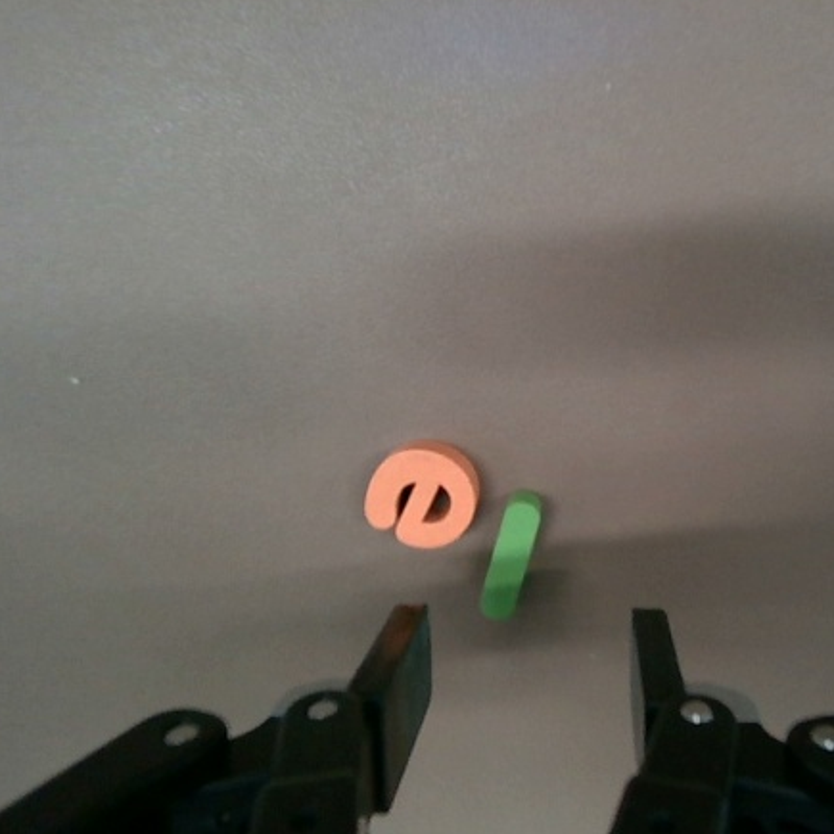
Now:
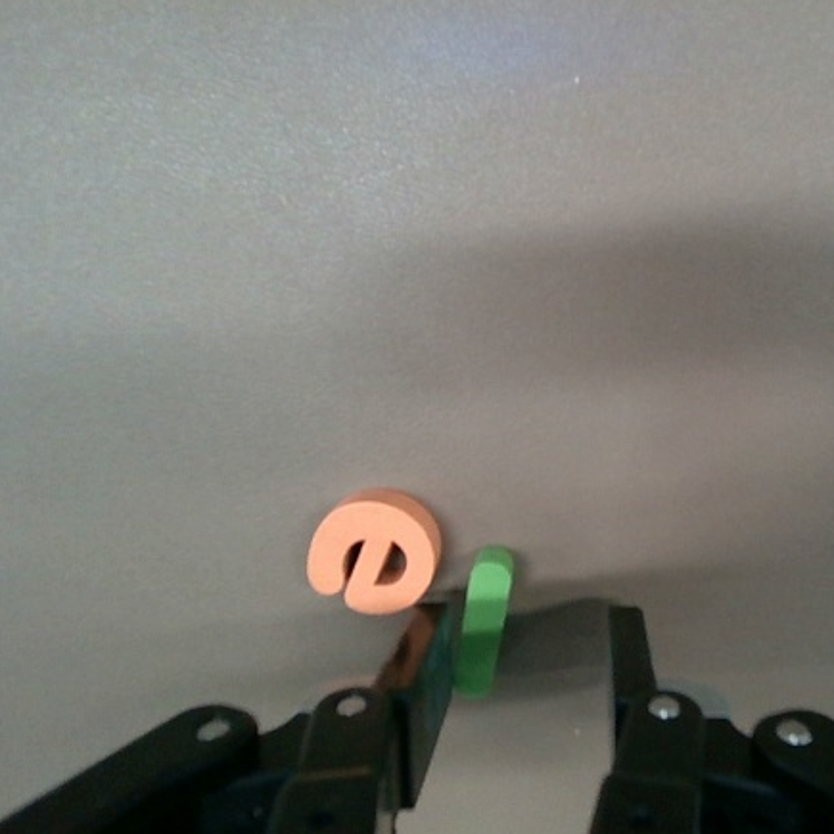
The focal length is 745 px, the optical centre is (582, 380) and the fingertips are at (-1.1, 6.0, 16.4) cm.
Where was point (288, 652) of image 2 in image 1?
[339, 585]
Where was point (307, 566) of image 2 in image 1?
[364, 504]
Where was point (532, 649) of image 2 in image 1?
[555, 582]
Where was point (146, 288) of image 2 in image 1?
[230, 259]
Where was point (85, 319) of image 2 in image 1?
[176, 284]
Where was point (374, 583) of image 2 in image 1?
[422, 521]
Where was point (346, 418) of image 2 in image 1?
[399, 376]
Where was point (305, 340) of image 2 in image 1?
[367, 307]
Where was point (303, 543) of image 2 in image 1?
[362, 484]
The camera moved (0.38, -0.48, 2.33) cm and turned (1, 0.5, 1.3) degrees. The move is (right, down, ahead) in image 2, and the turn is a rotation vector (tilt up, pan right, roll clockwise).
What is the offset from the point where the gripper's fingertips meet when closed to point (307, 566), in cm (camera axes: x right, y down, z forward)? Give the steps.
Same point in image 1: (364, 504)
Lens distortion: small
With the camera's turn undone = (364, 504) rotated by (-1, -0.5, -1.3) degrees = (359, 523)
Disparity in x = 359 - 307 = 52 px
Pixels from centre = 359 - 582 = -223 px
Depth = (focal length * move right - pixels from centre * move ahead) / disparity = (745 * 0.38 - (-223) * 2.33) / 52 = (283.1 - (-519.59)) / 52 = 802.69 / 52 = 15.4 cm
Right of the camera = (x - centre x) * depth / focal length = (307 - 582) * 15.4 / 745 = -5.7 cm
Down from the camera = (y - centre y) * depth / focal length = (566 - 380) * 15.4 / 745 = 3.8 cm
From the fingertips = (right, down, depth) - fingertips = (-5.7, 3.8, 15.4) - (-1.1, 6.0, 16.4) = (-4.6, -2.2, -1.0) cm
Would the fingertips close on that exact spot? no
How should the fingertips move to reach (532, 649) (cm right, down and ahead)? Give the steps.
Same point in image 1: (555, 582)
Lens distortion: small
With the camera's turn undone = (555, 582) rotated by (-1, -0.5, -1.3) degrees = (553, 597)
Disparity in y = 597 - 649 = -52 px
Pixels from centre = 597 - 380 = 217 px
Depth = (focal length * move down - pixels from centre * move ahead) / disparity = (745 * (-0.48) - 217 * 2.33) / (-52) = (-357.6 - 505.61) / (-52) = -863.21 / (-52) = 16.6 cm
Right of the camera = (x - centre x) * depth / focal length = (532 - 582) * 16.6 / 745 = -1.1 cm
Down from the camera = (y - centre y) * depth / focal length = (649 - 380) * 16.6 / 745 = 6.0 cm
From the fingertips = (right, down, depth) - fingertips = (-1.1, 6.0, 16.6) - (-1.1, 6.0, 16.4) = (0.0, 0.0, 0.2) cm
Would the fingertips close on that exact spot? yes
